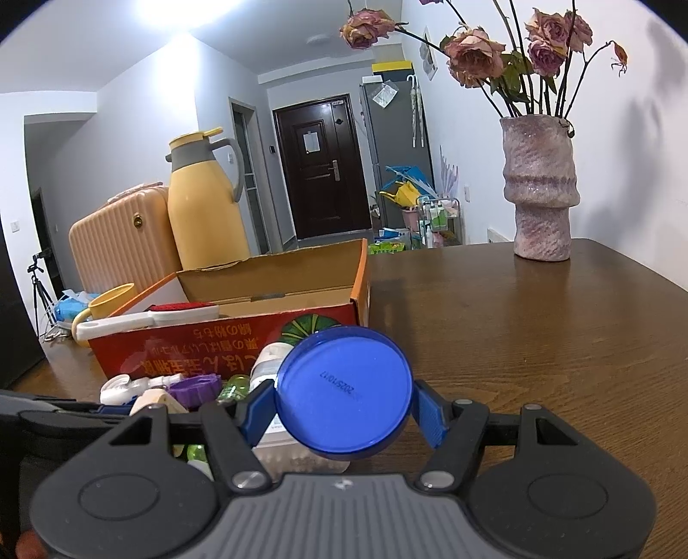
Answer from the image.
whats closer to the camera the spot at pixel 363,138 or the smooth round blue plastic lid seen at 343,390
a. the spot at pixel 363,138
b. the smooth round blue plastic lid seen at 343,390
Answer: b
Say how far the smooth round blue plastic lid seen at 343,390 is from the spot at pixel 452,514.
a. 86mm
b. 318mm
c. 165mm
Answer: a
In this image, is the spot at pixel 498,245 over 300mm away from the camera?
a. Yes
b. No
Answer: a
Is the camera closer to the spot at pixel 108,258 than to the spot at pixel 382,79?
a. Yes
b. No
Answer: a
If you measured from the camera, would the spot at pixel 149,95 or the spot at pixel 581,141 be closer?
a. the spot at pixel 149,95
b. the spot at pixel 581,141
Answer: b
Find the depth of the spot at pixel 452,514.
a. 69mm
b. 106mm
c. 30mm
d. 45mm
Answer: d
